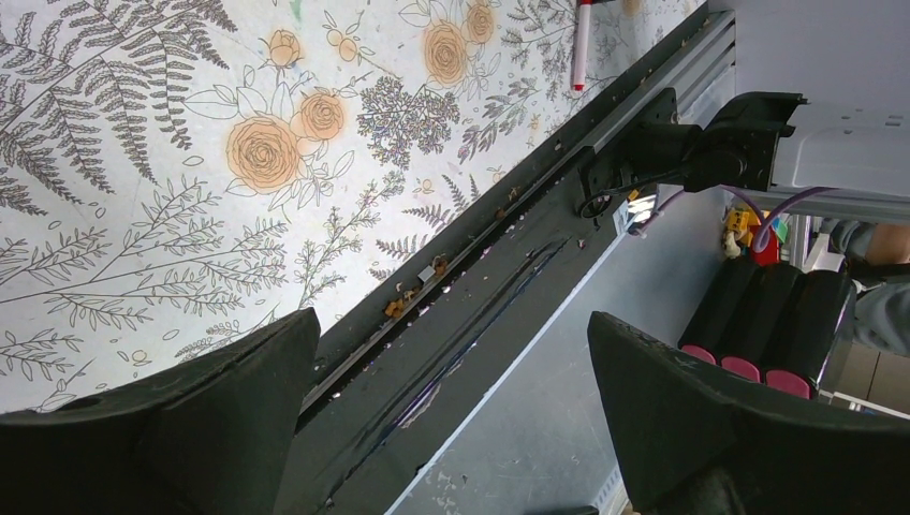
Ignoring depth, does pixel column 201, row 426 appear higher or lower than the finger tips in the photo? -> In the photo, pixel column 201, row 426 appears lower than the finger tips.
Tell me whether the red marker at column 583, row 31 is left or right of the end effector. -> I'd say right.
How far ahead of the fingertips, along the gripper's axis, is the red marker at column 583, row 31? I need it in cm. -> About 34.5 centimeters, forward only.
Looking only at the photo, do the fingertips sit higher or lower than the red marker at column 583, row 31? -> In the photo, the fingertips appear lower than the red marker at column 583, row 31.
